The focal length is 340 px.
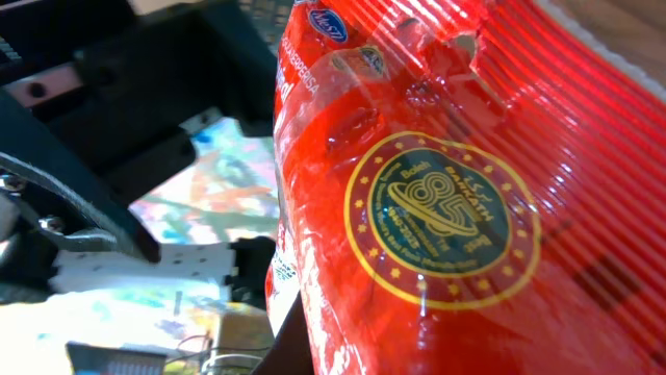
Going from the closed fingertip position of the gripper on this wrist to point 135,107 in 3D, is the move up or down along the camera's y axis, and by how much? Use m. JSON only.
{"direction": "up", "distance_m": 0.069}

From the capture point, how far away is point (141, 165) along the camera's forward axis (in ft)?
0.506

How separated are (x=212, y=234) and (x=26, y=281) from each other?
894 millimetres

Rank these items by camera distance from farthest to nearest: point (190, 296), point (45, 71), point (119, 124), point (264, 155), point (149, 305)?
point (149, 305) > point (264, 155) > point (190, 296) > point (119, 124) > point (45, 71)

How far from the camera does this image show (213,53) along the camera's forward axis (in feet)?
0.491

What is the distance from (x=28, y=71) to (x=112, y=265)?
0.327m

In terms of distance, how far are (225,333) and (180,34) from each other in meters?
1.556

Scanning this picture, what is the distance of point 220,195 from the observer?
113.6cm

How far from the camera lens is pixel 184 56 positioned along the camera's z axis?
0.497ft

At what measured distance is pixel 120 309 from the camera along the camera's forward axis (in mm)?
1447

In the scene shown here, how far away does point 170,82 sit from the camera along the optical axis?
0.152 m

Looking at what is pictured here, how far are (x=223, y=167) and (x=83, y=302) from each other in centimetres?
93.8

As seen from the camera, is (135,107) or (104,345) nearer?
(135,107)

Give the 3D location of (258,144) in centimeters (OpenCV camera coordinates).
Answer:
(-21.7, -12.7, 102.8)

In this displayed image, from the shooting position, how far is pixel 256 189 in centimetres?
114.0

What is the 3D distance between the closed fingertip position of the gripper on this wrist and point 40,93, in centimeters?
13.2

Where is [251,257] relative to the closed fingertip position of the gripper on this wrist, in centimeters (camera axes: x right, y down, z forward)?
(-10.4, 6.0, 35.2)

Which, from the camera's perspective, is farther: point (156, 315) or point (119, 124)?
point (156, 315)

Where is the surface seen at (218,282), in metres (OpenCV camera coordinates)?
(-0.136, 0.118, 0.409)

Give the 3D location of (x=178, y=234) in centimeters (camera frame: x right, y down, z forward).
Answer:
(-54.7, 17.7, 121.5)

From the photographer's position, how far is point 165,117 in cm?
15.8

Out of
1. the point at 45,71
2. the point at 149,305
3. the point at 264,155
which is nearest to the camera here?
the point at 45,71

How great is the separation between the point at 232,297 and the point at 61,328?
1522 mm

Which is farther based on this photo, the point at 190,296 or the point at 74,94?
the point at 190,296

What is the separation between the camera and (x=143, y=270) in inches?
15.55

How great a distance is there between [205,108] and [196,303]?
32.2 centimetres
